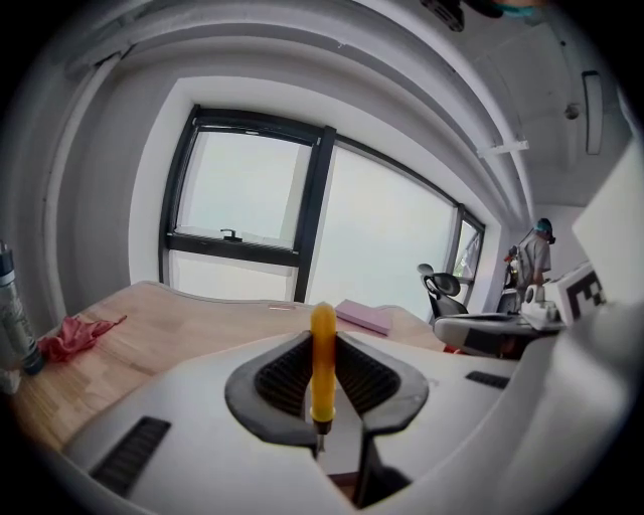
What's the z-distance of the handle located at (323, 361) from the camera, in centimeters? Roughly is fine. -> 10 centimeters.
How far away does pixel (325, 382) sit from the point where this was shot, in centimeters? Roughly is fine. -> 10 centimeters.
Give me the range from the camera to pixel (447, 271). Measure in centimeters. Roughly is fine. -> 147 centimeters.
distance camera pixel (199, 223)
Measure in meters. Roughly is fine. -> 0.80 meters.
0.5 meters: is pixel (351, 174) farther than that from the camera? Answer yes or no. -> Yes.
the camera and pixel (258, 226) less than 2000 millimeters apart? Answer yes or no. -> Yes.
